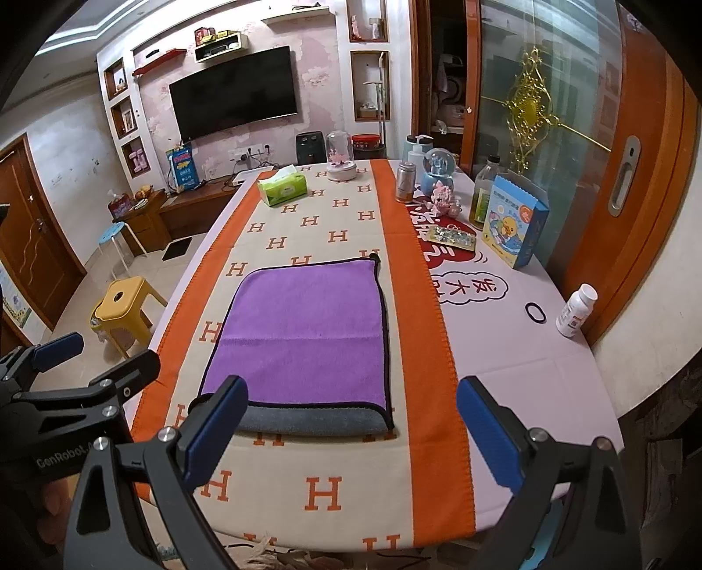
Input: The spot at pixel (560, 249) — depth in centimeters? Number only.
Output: 50.0
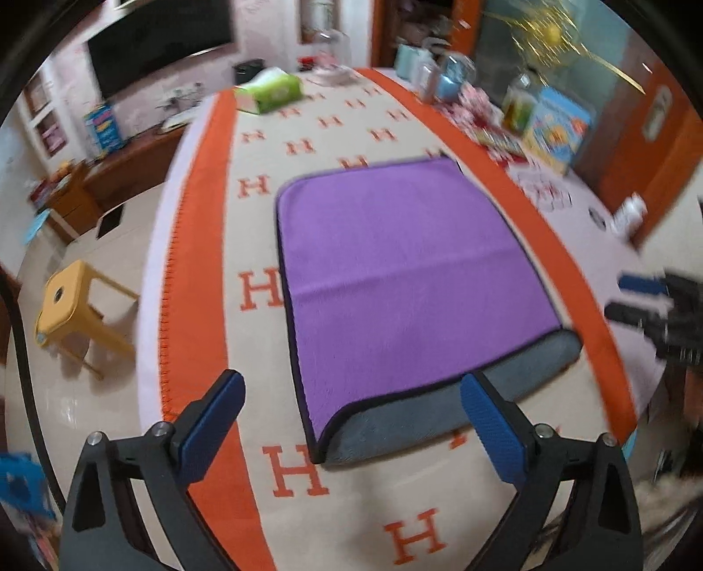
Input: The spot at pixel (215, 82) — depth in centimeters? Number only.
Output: 132.7
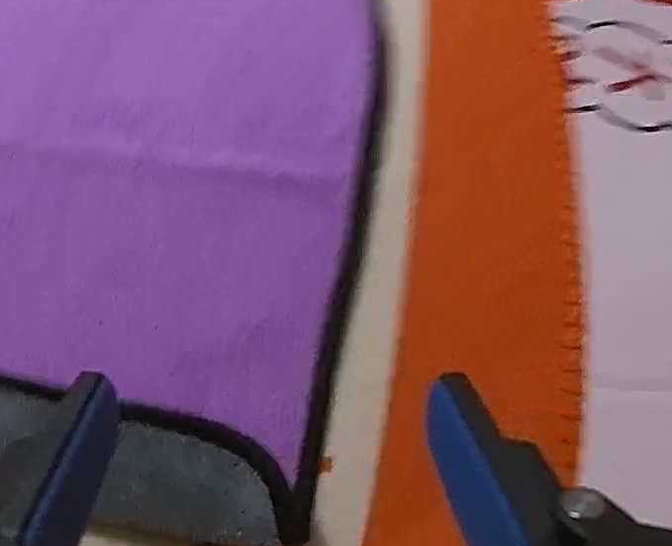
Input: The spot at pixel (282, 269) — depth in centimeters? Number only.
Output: 24.6
